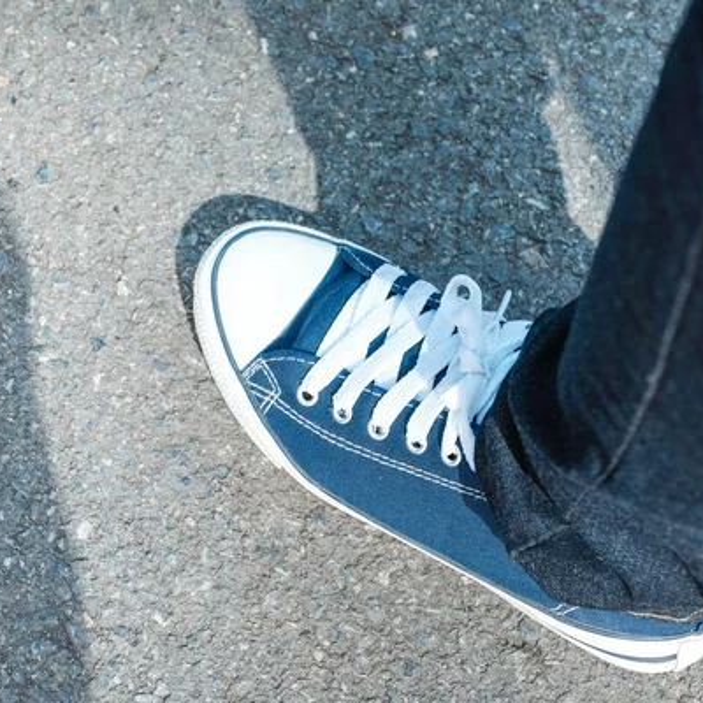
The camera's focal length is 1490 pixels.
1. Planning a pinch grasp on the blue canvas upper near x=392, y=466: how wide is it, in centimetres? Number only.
9.6
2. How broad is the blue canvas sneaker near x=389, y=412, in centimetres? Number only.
11.5
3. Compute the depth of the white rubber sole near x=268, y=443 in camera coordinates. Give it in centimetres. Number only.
65.7
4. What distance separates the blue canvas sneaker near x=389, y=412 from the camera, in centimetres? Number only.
63.2
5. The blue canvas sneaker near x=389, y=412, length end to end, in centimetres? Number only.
26.9
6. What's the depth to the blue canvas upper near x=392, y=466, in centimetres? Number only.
63.8
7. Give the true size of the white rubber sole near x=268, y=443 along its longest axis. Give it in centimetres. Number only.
25.8
